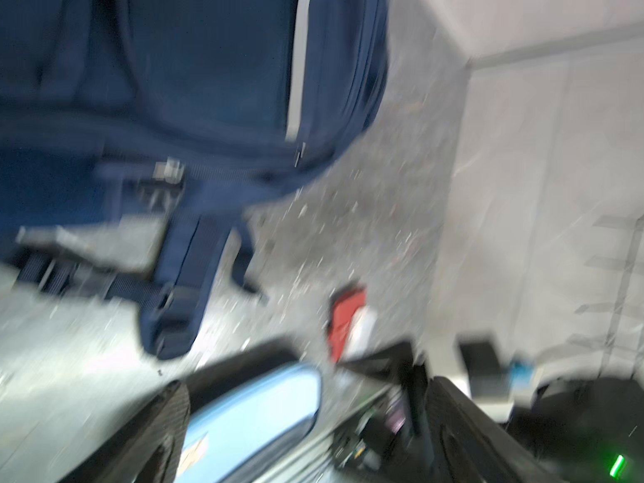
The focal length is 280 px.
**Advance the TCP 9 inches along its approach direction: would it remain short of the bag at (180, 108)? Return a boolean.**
false

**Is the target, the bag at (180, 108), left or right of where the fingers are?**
left

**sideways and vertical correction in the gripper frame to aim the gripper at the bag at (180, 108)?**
left: 3.0 inches, up: 3.1 inches

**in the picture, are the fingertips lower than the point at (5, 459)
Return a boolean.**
false

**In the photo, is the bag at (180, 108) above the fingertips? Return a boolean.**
true

